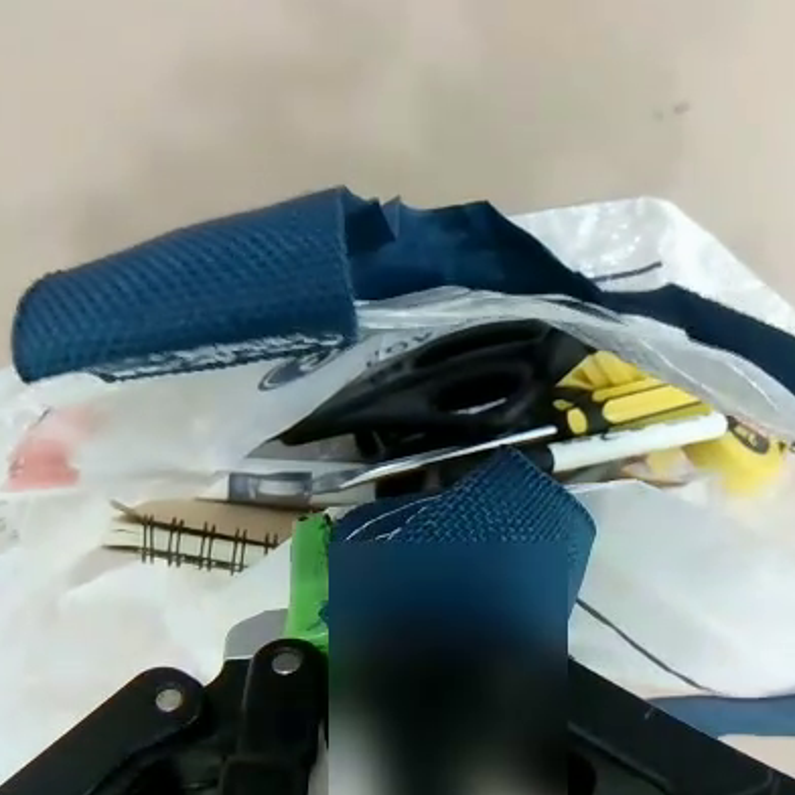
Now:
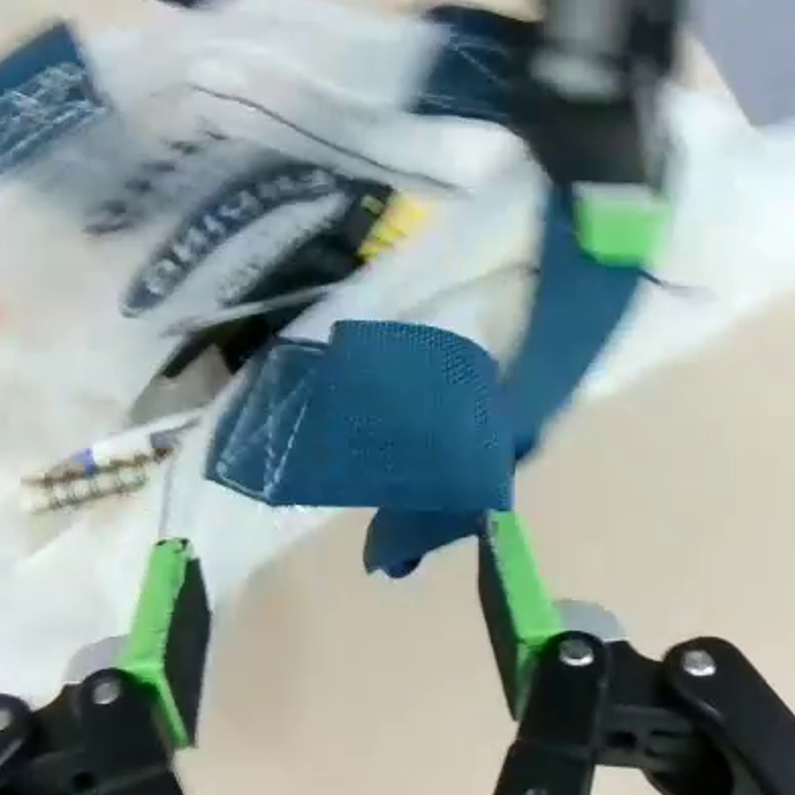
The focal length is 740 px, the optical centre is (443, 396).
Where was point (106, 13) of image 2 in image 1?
out of view
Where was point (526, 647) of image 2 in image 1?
on the gripper
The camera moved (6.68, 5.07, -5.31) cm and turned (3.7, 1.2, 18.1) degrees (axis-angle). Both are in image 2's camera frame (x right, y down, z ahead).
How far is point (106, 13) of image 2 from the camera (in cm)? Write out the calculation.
Same point in image 1: out of view, so can't triangulate
Depth by eye ≈ 35.7 cm
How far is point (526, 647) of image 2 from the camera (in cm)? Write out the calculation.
Same point in image 1: it moves with the camera, so can't triangulate
Depth by eye ≈ 10.8 cm
